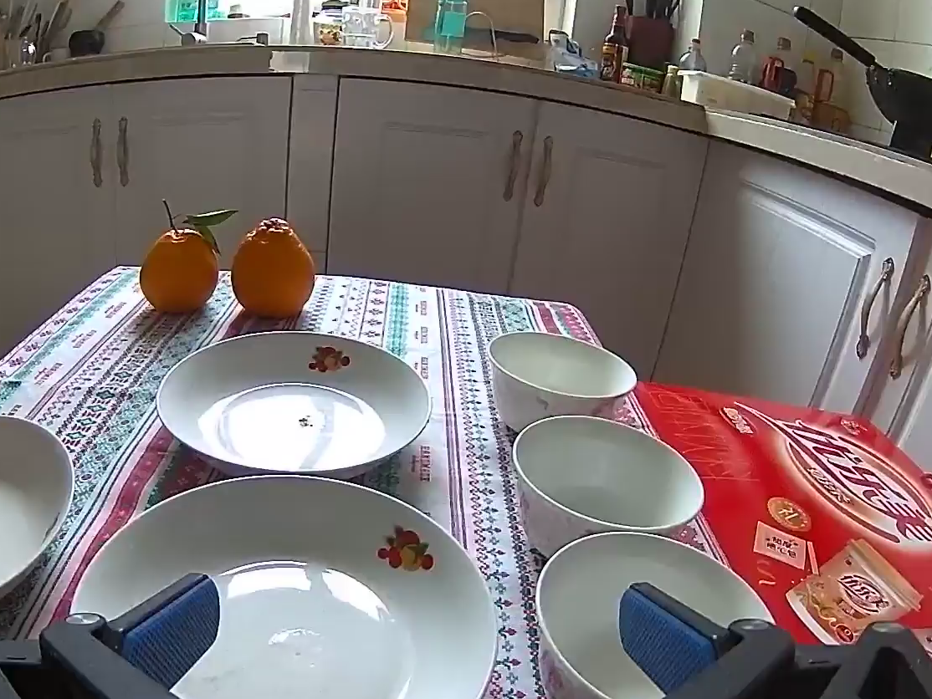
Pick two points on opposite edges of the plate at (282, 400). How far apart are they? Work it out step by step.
Physical size ~ 17.9 cm
Edge pixels: (157, 399), (430, 408)
Apparent size = sqrt((430 - 157)**2 + (408 - 399)**2) = 273 px
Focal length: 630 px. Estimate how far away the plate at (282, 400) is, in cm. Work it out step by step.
Depth = focal length * physical size / apparent size = 630 * 17.9 / 273 = 41.3 cm
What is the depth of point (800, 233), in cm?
81.8
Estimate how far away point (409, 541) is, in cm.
30.4
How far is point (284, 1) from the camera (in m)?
1.330
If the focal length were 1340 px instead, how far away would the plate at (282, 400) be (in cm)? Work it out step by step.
Depth = focal length * physical size / apparent size = 1340 * 17.9 / 273 = 87.9 cm
